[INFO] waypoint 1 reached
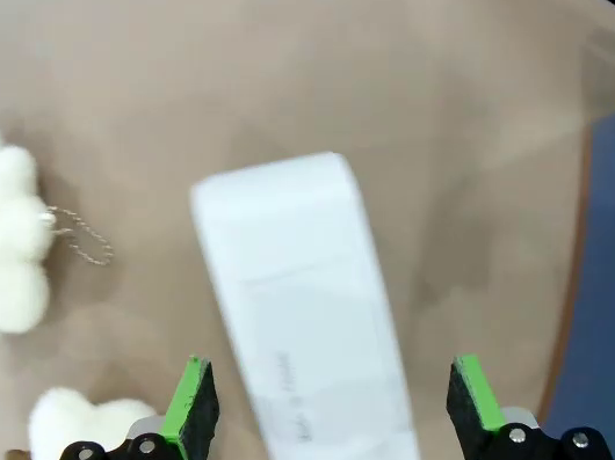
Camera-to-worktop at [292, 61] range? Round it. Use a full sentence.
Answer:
Relative to the camera, the worktop at [292, 61] sits at a depth of 19 cm.
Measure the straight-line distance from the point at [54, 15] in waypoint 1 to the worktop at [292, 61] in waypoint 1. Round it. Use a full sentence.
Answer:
From the point at [54, 15] in waypoint 1 to the worktop at [292, 61] in waypoint 1 it is 14 cm.
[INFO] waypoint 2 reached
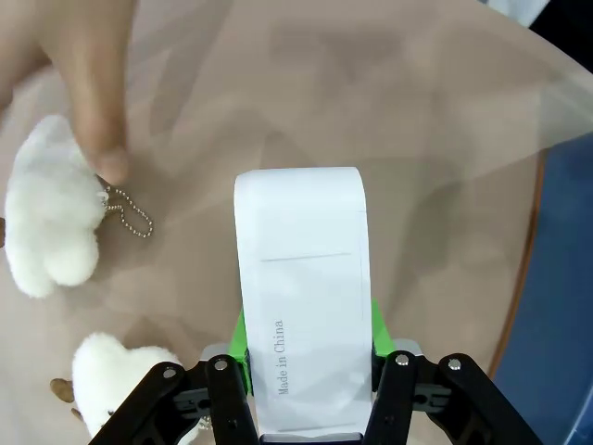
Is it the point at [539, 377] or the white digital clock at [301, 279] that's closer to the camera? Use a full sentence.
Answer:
Comparing the point at [539, 377] and the white digital clock at [301, 279], the smaller distance from the camera belongs to the white digital clock at [301, 279].
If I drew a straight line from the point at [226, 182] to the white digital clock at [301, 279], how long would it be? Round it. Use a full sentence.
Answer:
As the crow flies, the point at [226, 182] to the white digital clock at [301, 279] is 9 cm.
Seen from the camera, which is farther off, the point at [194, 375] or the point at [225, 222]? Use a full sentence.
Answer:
Of the point at [194, 375] and the point at [225, 222], the one with the larger depth is the point at [225, 222].
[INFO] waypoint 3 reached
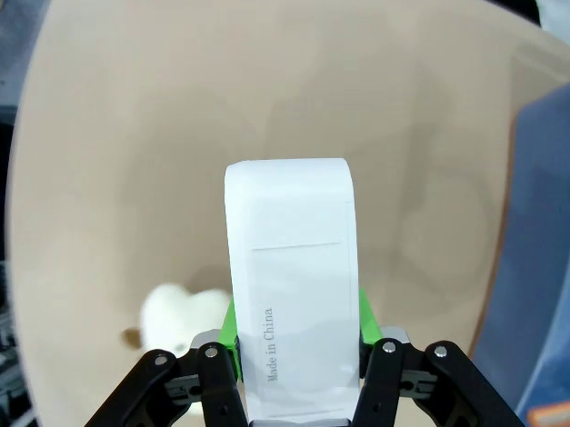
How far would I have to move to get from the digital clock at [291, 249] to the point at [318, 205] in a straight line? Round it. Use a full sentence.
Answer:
The segment joining the digital clock at [291, 249] and the point at [318, 205] has a length of 2 cm.
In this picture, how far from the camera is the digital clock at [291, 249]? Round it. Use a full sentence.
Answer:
The camera's distance to the digital clock at [291, 249] comes out to 11 cm.
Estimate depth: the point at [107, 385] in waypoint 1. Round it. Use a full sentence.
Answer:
Looking through the camera, the point at [107, 385] in waypoint 1 is about 18 cm away.
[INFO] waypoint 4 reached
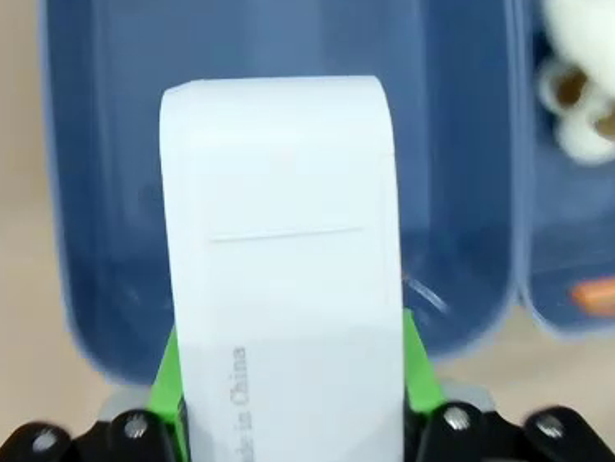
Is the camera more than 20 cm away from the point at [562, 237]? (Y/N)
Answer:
Y
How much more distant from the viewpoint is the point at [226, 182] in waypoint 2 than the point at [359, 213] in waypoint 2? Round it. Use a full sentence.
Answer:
Relative to the point at [359, 213] in waypoint 2, the point at [226, 182] in waypoint 2 is further back by 7 cm.
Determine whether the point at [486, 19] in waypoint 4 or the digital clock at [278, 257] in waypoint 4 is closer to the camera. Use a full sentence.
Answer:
Comparing the point at [486, 19] in waypoint 4 and the digital clock at [278, 257] in waypoint 4, the smaller distance from the camera belongs to the digital clock at [278, 257] in waypoint 4.
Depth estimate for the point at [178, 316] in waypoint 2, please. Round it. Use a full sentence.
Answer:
Looking through the camera, the point at [178, 316] in waypoint 2 is about 18 cm away.
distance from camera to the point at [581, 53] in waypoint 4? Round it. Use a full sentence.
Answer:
The depth of the point at [581, 53] in waypoint 4 is 29 cm.
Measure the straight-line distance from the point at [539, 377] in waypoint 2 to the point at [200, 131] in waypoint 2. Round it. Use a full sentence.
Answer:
The point at [539, 377] in waypoint 2 and the point at [200, 131] in waypoint 2 are 24 cm apart.
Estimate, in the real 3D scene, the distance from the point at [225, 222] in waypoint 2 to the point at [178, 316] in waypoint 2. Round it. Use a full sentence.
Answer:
Measured point to point, the point at [225, 222] in waypoint 2 and the point at [178, 316] in waypoint 2 are 6 cm apart.
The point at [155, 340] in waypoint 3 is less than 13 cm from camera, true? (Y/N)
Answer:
N
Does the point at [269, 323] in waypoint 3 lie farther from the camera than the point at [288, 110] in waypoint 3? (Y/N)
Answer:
N
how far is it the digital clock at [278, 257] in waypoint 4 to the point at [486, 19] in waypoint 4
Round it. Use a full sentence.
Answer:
In the real scene, the digital clock at [278, 257] in waypoint 4 and the point at [486, 19] in waypoint 4 are separated by 20 cm, point to point.
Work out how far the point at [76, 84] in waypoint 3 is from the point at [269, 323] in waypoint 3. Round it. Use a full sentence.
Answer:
The vector from the point at [76, 84] in waypoint 3 to the point at [269, 323] in waypoint 3 has a length of 26 cm.
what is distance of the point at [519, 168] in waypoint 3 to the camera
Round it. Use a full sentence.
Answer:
The range from the camera to the point at [519, 168] in waypoint 3 is 21 cm.
